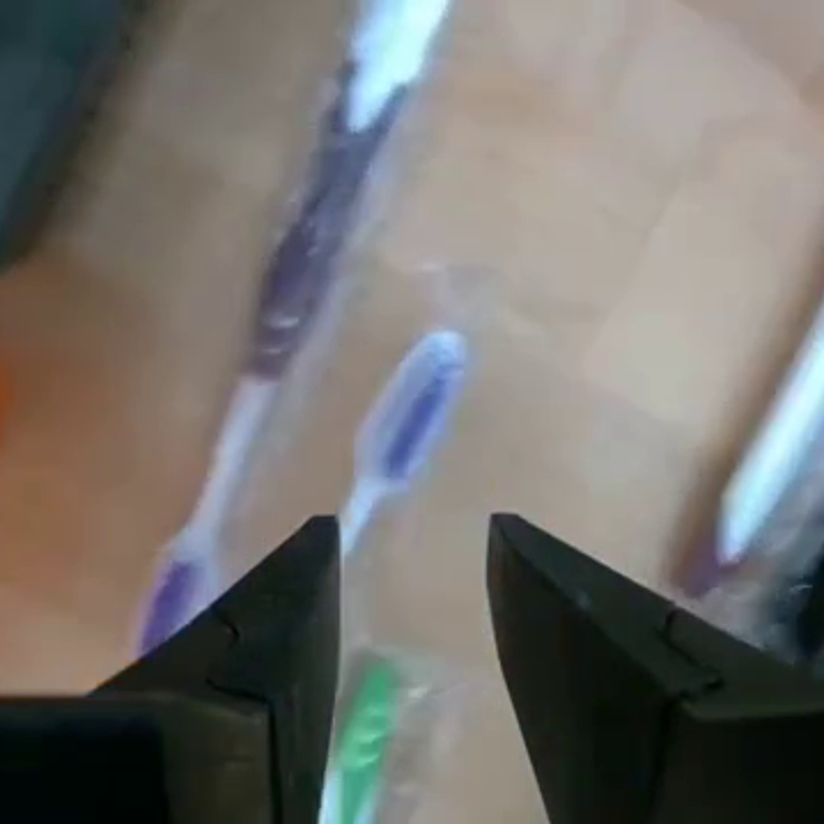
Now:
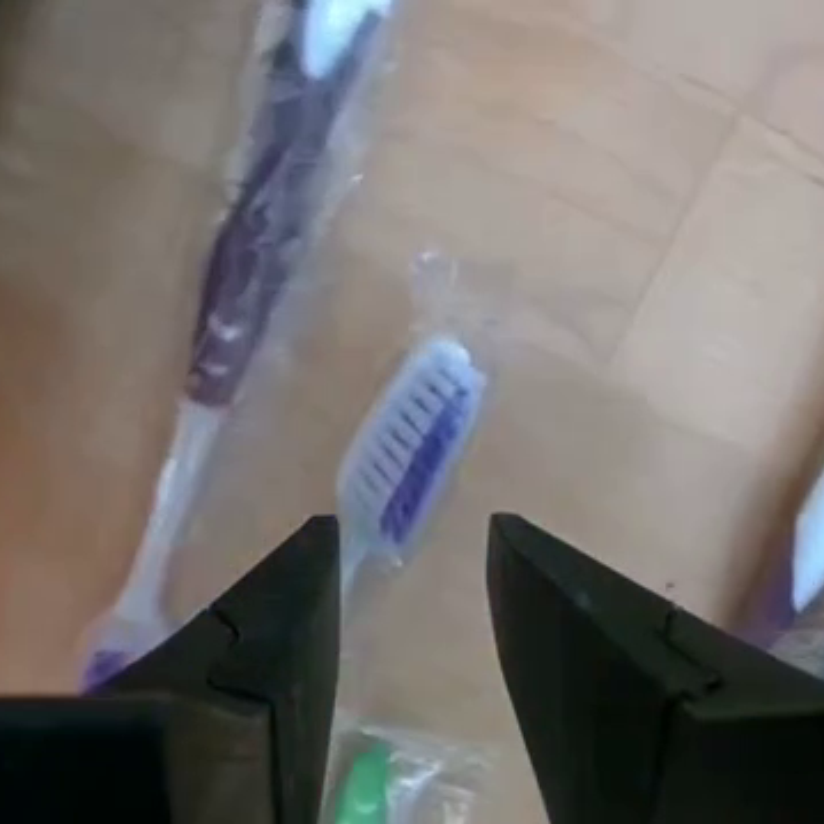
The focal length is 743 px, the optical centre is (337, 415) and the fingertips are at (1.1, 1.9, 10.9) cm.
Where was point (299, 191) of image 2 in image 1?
[343, 215]
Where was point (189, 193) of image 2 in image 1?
[257, 215]
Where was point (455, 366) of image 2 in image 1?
[451, 352]
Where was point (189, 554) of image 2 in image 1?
[243, 494]
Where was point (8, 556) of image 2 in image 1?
[99, 494]
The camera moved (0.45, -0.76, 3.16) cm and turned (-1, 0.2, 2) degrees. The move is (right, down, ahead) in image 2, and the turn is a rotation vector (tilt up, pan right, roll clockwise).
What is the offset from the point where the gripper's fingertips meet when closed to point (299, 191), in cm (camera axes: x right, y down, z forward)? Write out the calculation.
In image 1: (343, 215)
Lens distortion: small
With the camera's turn undone = (343, 215) rotated by (1, -0.2, -2) degrees = (333, 201)
Parallax in x = 333 - 299 = 34 px
Pixels from centre = 333 - 337 = -4 px
Depth = (focal length × move right - pixels from centre × move ahead) / parallax = (743 × 0.45 - (-4) × 3.16) / 34 = (334.35 - (-12.64)) / 34 = 346.99 / 34 = 10.2 cm
Right of the camera = (x - centre x) × depth / focal length = (299 - 337) × 10.2 / 743 = -0.5 cm
Down from the camera = (y - centre y) × depth / focal length = (191 - 415) × 10.2 / 743 = -3.1 cm
Offset = (right, down, depth) - fingertips = (-0.5, -3.1, 10.2) - (1.1, 1.9, 10.9) = (-1.6, -5.0, -0.7) cm
Between the fingers? no
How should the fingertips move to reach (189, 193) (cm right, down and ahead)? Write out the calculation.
In image 1: (257, 215)
Lens distortion: small
With the camera's turn undone = (257, 215) rotated by (1, -0.2, -2) degrees = (247, 204)
Parallax in x = 247 - 189 = 58 px
Pixels from centre = 247 - 337 = -90 px
Depth = (focal length × move right - pixels from centre × move ahead) / parallax = (743 × 0.45 - (-90) × 3.16) / 58 = (334.35 - (-284.4)) / 58 = 618.75 / 58 = 10.7 cm
Right of the camera = (x - centre x) × depth / focal length = (189 - 337) × 10.7 / 743 = -2.1 cm
Down from the camera = (y - centre y) × depth / focal length = (193 - 415) × 10.7 / 743 = -3.2 cm
Offset = (right, down, depth) - fingertips = (-2.1, -3.2, 10.7) - (1.1, 1.9, 10.9) = (-3.2, -5.1, -0.2) cm
Between the fingers? no
